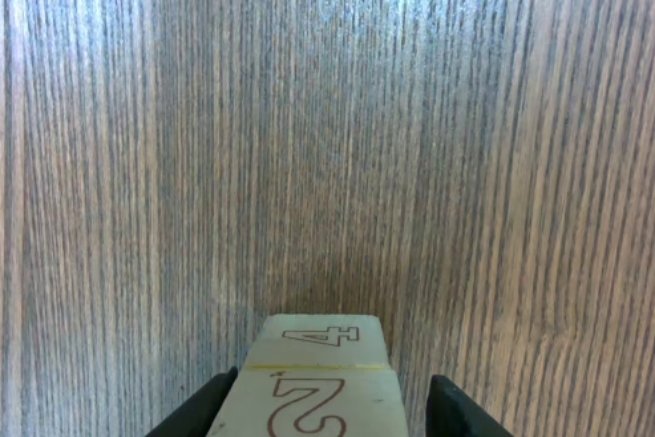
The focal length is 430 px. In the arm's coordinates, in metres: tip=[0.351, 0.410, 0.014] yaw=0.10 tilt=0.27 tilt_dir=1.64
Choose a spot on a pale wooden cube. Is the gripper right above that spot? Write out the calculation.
Pale wooden cube: pixel (307, 423)
Where the gripper would land: (331, 353)
Error right in the picture ≈ -0.003 m
Error up in the picture ≈ 0.011 m (as if seen from straight overhead; perspective puts the point's pixel below the landing spot)
Picture right, in the arm's axes = (cos(yaw), sin(yaw)) = (cos(0.10), sin(0.10)) = (0.995, 0.100)
Picture up, in the arm's axes = (-sin(yaw), cos(yaw)) = (-0.100, 0.995)
Move = error right * picture right + error up * picture up = -0.003 * (0.995, 0.100) + 0.011 * (-0.100, 0.995) = (-0.004, 0.011) m
Goal = tip + move = (0.351, 0.410) + (-0.004, 0.011) = (0.347, 0.421) m
Distance to move = sqrt((-0.004)^2 + 0.011^2) = 0.012 m
Lined up (within 0.02 m)? 0.012 < 0.02, so yes
